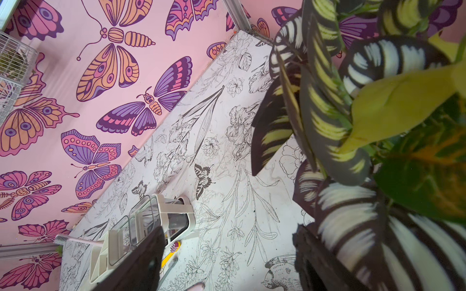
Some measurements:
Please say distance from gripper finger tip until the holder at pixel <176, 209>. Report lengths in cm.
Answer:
around 31.8 centimetres
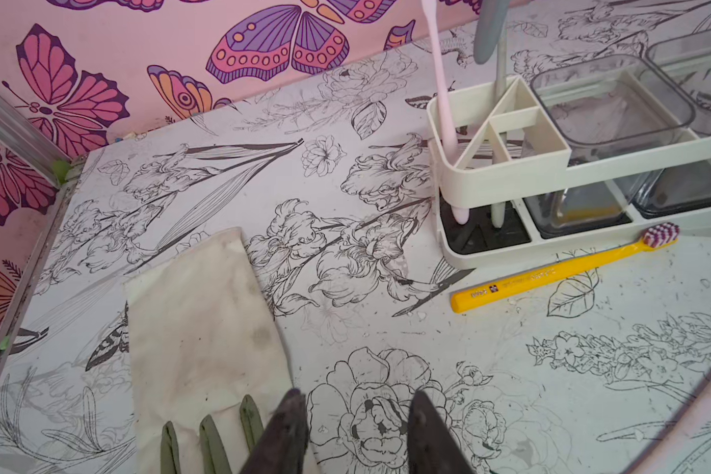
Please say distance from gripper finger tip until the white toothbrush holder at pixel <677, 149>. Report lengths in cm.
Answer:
around 24.0 centimetres
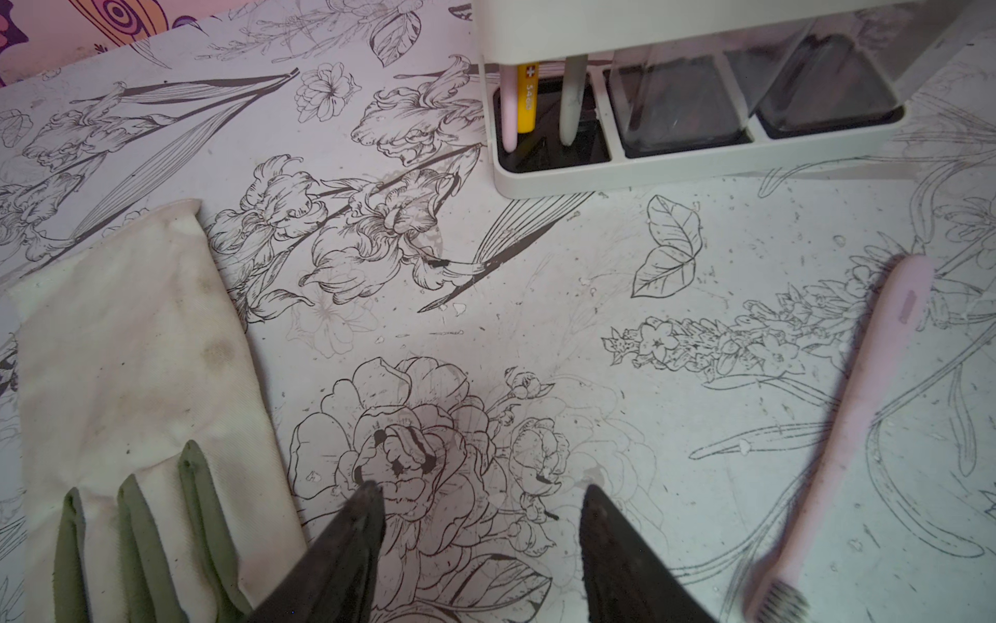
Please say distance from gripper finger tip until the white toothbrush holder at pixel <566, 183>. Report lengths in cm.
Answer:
around 17.1 centimetres
